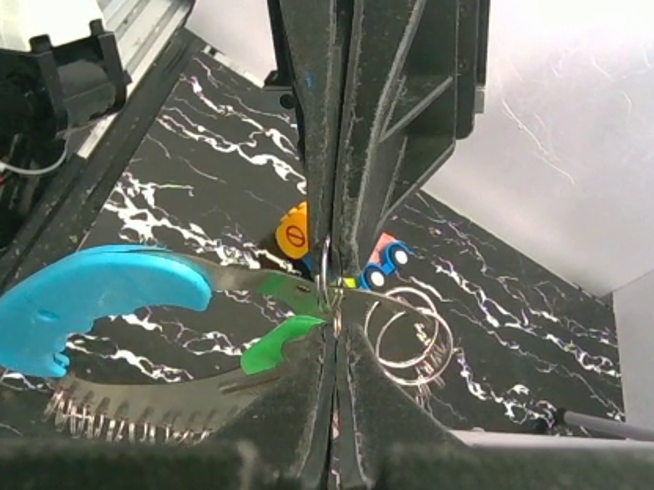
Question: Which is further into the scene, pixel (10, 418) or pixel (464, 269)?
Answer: Pixel (464, 269)

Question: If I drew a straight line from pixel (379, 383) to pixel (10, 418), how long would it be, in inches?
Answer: About 16.5 in

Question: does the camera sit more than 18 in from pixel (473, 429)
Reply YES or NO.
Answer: YES

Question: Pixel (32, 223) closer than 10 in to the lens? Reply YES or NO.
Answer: NO

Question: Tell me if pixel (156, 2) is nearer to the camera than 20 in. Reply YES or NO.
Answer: NO

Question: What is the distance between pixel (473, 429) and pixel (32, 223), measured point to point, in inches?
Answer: About 19.0 in

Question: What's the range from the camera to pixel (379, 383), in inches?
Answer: About 4.1 in

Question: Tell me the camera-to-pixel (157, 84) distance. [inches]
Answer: About 26.1 in

